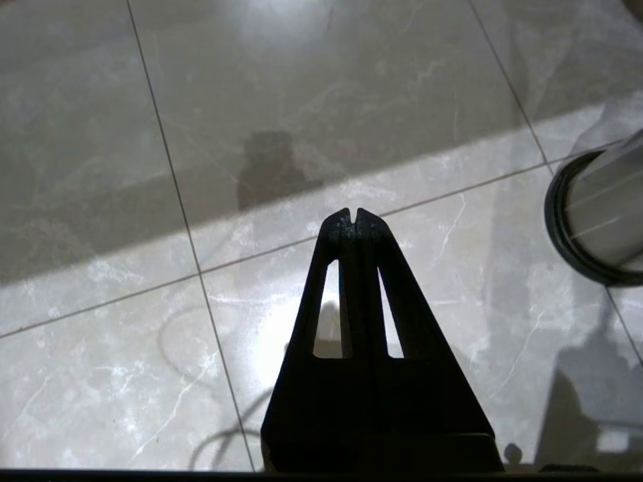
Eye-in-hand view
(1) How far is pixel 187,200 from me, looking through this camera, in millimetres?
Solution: 724 millimetres
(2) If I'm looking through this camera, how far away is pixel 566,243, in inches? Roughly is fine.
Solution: 27 inches
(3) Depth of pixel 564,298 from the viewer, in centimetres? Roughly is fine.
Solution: 69 centimetres
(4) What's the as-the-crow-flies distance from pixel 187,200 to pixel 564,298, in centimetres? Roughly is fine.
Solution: 63 centimetres
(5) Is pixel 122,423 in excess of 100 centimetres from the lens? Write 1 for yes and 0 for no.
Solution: 0
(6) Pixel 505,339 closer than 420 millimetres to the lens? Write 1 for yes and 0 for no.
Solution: 0
